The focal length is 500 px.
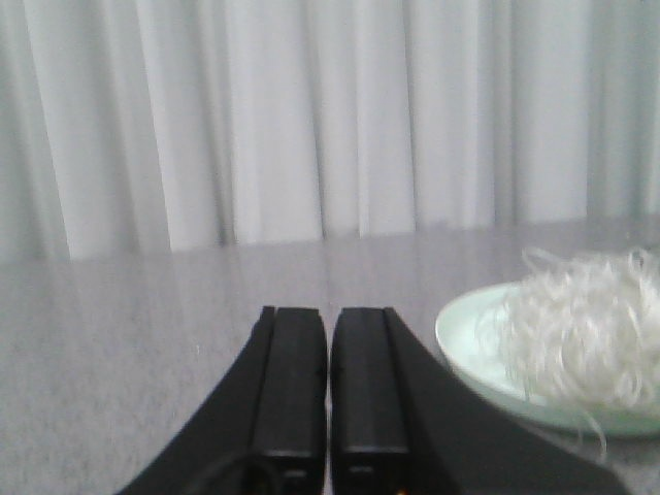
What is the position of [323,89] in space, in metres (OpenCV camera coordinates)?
(-0.011, -0.190, 0.710)

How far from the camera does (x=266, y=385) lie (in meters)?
0.086

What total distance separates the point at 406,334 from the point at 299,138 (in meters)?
0.621

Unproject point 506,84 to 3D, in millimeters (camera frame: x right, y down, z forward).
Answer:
(247, -198, 715)

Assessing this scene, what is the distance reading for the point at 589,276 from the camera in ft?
1.023

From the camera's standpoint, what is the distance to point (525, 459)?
6.4cm

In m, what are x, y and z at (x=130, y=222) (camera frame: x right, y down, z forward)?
(-0.299, -0.004, 0.759)

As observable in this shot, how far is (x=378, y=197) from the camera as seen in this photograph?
0.718m

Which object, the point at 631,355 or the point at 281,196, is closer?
the point at 631,355

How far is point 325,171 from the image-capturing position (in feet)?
2.418

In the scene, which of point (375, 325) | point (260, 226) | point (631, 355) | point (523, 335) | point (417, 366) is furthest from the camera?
point (260, 226)

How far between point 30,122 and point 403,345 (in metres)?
0.773

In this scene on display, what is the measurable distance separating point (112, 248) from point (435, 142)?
497 mm

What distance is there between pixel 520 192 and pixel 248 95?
16.33 inches

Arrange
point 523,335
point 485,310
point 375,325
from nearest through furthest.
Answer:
point 375,325 → point 523,335 → point 485,310

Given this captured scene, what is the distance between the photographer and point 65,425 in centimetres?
32.2

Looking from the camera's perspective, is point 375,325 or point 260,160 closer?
point 375,325

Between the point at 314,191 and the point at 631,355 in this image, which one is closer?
the point at 631,355

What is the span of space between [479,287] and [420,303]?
0.227ft

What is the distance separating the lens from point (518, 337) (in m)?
0.328

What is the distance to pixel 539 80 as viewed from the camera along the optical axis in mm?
697

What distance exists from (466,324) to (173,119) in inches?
19.44

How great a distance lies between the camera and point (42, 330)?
1.586 feet
